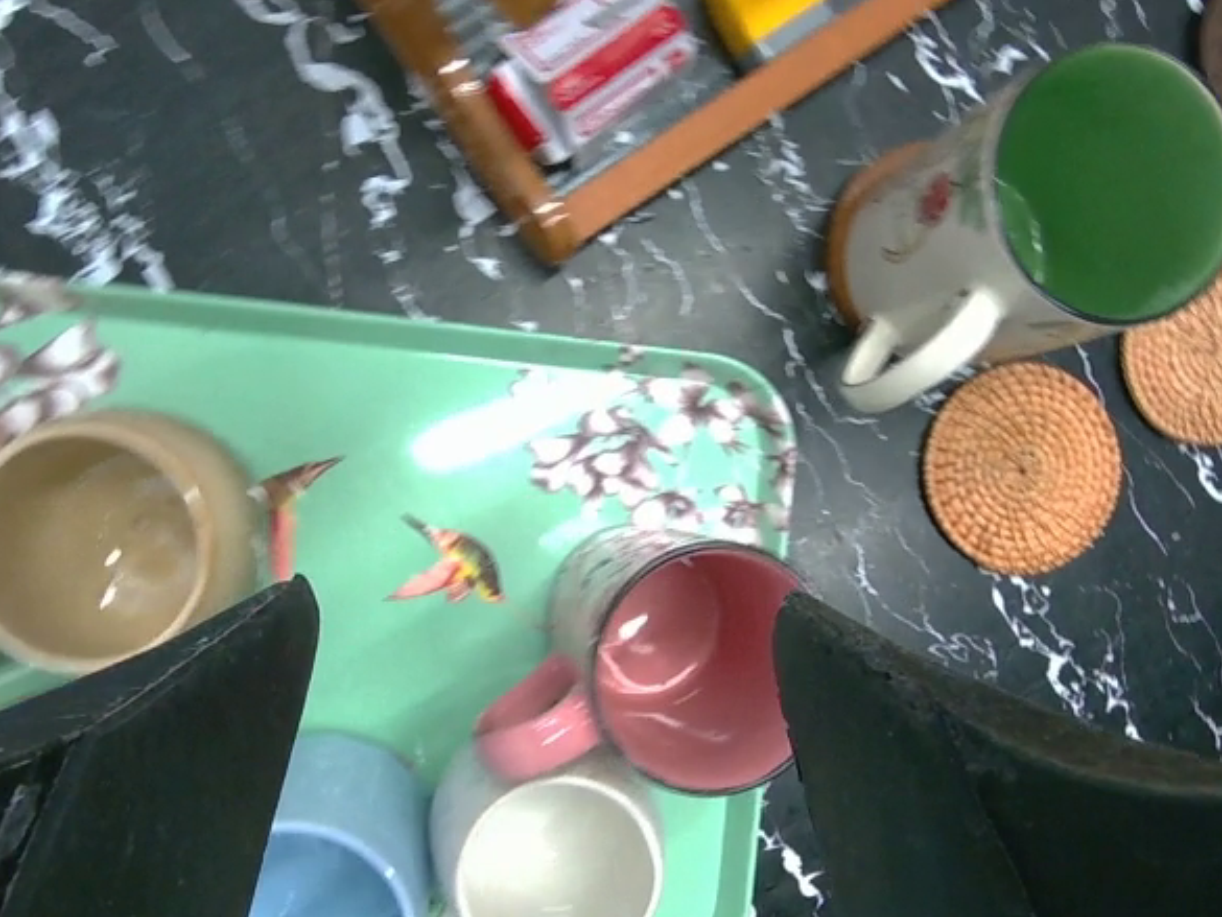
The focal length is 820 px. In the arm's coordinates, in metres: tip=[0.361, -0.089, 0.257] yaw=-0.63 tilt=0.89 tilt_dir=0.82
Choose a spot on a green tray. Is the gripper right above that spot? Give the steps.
Green tray: pixel (514, 441)
Where the gripper would land: (472, 545)
Gap right in the picture ≈ 0.019 m
Gap up in the picture ≈ 0.049 m
Picture right, in the arm's axes = (cos(yaw), sin(yaw)) = (cos(-0.63), sin(-0.63)) = (0.808, -0.589)
Picture up, in the arm's axes = (-sin(yaw), cos(yaw)) = (0.589, 0.808)
Move = gap right × picture right + gap up × picture up = 0.019 × (0.808, -0.589) + 0.049 × (0.589, 0.808) = (0.044, 0.028) m
Goal = tip + move = (0.361, -0.089) + (0.044, 0.028) = (0.405, -0.061) m
Distance to move = √(0.044² + 0.028²) = 0.052 m
Lined up (within 0.02 m)? 0.052 ≥ 0.02, so no
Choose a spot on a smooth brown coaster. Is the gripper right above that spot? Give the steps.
Smooth brown coaster: pixel (867, 180)
Where the gripper would land: (472, 545)
Gap right in the picture ≈ 0.187 m
Gap up in the picture ≈ 0.176 m
Picture right, in the arm's axes = (cos(yaw), sin(yaw)) = (cos(-0.63), sin(-0.63)) = (0.808, -0.589)
Picture up, in the arm's axes = (-sin(yaw), cos(yaw)) = (0.589, 0.808)
Move = gap right × picture right + gap up × picture up = 0.187 × (0.808, -0.589) + 0.176 × (0.589, 0.808) = (0.255, 0.032) m
Goal = tip + move = (0.361, -0.089) + (0.255, 0.032) = (0.616, -0.057) m
Distance to move = √(0.255² + 0.032²) = 0.257 m
Lined up (within 0.02 m)? 0.257 ≥ 0.02, so no
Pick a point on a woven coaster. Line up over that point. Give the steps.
Woven coaster: pixel (1020, 458)
Where the gripper would land: (472, 545)
Gap right in the picture ≈ 0.274 m
Gap up in the picture ≈ 0.044 m
Picture right, in the arm's axes = (cos(yaw), sin(yaw)) = (cos(-0.63), sin(-0.63)) = (0.808, -0.589)
Picture up, in the arm's axes = (-sin(yaw), cos(yaw)) = (0.589, 0.808)
Move = gap right × picture right + gap up × picture up = 0.274 × (0.808, -0.589) + 0.044 × (0.589, 0.808) = (0.247, -0.126) m
Goal = tip + move = (0.361, -0.089) + (0.247, -0.126) = (0.608, -0.215) m
Distance to move = √(0.247² + (-0.126)²) = 0.277 m
Lined up to begin with (within 0.02 m)? 0.277 ≥ 0.02, so no
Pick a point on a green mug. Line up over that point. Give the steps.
Green mug: pixel (1068, 218)
Where the gripper would land: (472, 545)
Gap right in the picture ≈ 0.265 m
Gap up in the picture ≈ 0.150 m
Picture right, in the arm's axes = (cos(yaw), sin(yaw)) = (cos(-0.63), sin(-0.63)) = (0.808, -0.589)
Picture up, in the arm's axes = (-sin(yaw), cos(yaw)) = (0.589, 0.808)
Move = gap right × picture right + gap up × picture up = 0.265 × (0.808, -0.589) + 0.150 × (0.589, 0.808) = (0.302, -0.035) m
Goal = tip + move = (0.361, -0.089) + (0.302, -0.035) = (0.663, -0.124) m
Distance to move = √(0.302² + (-0.035)²) = 0.304 m
Lined up to begin with (within 0.02 m)? 0.304 ≥ 0.02, so no
